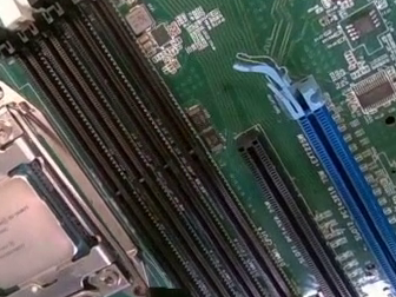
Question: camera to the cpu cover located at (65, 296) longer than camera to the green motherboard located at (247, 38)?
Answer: Yep.

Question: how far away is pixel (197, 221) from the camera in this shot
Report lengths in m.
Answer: 0.164

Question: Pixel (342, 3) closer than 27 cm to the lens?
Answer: Yep.

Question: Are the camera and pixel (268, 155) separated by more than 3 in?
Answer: Yep.

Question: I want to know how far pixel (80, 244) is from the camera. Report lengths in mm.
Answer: 170

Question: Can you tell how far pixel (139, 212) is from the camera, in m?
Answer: 0.164

